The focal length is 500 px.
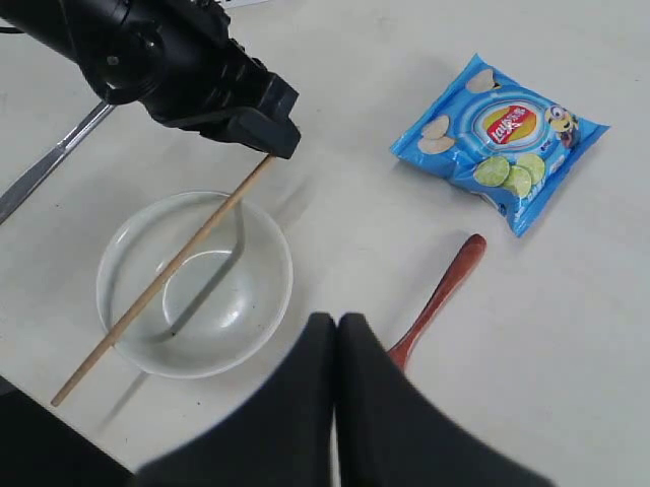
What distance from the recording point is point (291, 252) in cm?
39.3

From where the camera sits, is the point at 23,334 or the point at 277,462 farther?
the point at 23,334

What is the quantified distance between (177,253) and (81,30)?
18.5 cm

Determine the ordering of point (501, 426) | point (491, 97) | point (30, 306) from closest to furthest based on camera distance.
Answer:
point (501, 426) < point (30, 306) < point (491, 97)

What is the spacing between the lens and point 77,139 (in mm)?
429

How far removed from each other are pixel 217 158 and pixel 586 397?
1.091ft

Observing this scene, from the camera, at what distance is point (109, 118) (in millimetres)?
439

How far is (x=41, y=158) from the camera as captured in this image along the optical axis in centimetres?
42.3

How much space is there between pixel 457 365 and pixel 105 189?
308 millimetres

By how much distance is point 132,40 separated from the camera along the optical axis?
0.779 ft

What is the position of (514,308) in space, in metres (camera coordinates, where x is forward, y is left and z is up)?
(0.376, -0.142, -0.064)

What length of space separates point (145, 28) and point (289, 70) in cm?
23.2

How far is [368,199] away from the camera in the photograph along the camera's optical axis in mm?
411

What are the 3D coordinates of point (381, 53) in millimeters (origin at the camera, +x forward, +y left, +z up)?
(469, -53, 159)

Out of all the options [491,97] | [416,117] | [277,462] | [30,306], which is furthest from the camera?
[416,117]

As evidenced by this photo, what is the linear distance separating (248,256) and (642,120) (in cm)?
36.0

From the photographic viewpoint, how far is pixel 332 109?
1.458ft

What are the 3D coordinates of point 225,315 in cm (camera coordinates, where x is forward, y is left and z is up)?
(36.6, 7.2, -6.7)

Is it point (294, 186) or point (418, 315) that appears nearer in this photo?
point (418, 315)

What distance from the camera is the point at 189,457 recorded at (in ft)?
0.192

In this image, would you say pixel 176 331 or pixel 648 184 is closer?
pixel 176 331

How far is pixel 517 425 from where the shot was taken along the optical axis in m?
0.345

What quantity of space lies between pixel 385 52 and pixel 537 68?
0.140 metres
